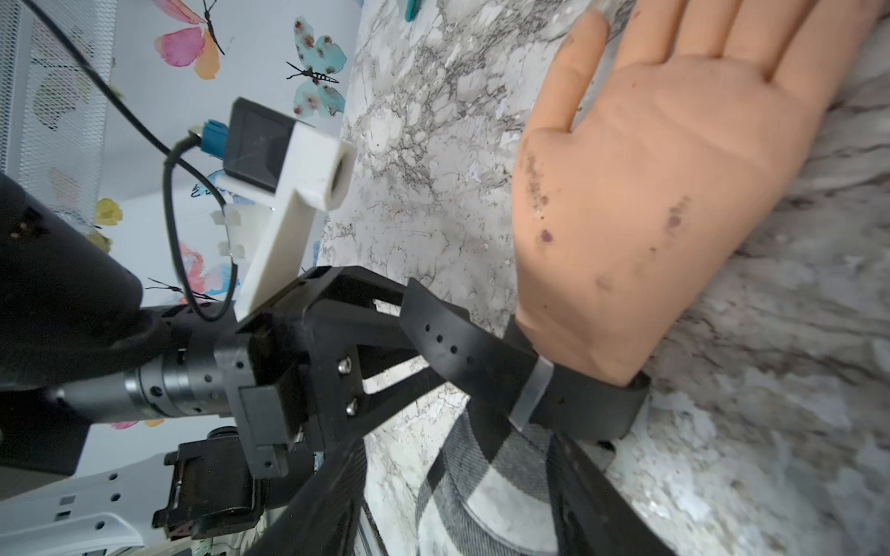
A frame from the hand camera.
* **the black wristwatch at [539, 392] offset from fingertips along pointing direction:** 14 millimeters
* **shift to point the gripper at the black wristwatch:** 30 millimeters to the right, 10 millimeters up
